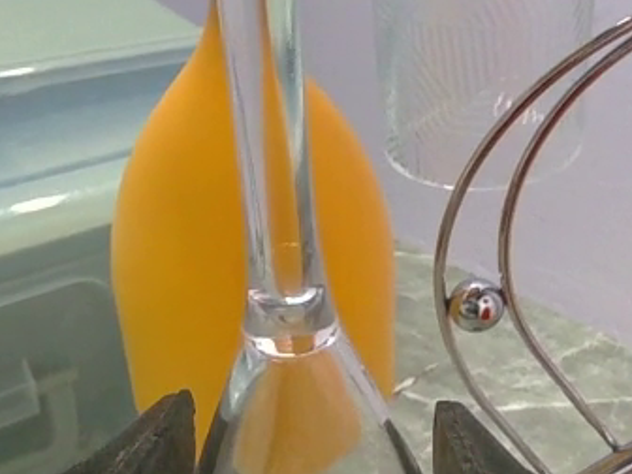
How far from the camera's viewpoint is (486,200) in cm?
64.3

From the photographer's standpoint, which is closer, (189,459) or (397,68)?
(189,459)

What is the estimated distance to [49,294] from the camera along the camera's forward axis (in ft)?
1.165

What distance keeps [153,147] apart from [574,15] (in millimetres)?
132

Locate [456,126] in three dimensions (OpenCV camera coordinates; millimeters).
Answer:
(44, -34, 259)

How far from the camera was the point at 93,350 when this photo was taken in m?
0.389

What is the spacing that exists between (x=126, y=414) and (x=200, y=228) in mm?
266

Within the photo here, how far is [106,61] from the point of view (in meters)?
0.424

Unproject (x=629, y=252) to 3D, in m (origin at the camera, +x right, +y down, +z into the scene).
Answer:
(0.219, 0.011, 0.565)

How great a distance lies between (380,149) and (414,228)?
74mm

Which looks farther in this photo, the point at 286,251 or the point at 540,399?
the point at 540,399

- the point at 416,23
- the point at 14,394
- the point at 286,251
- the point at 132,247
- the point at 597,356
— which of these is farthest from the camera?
the point at 597,356

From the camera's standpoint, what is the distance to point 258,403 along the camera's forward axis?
0.119 meters

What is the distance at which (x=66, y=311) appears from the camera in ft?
1.202

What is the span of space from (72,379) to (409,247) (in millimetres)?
375

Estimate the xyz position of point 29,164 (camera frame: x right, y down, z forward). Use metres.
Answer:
(-0.136, -0.034, 0.397)

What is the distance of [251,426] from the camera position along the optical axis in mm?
120

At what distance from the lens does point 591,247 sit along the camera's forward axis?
58.6 centimetres

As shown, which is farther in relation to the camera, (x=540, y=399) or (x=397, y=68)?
(x=540, y=399)

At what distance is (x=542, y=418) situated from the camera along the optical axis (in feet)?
1.659

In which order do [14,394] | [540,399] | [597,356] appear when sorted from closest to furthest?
1. [14,394]
2. [540,399]
3. [597,356]

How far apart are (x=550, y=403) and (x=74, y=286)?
314mm

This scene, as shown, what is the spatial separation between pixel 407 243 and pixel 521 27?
476 mm
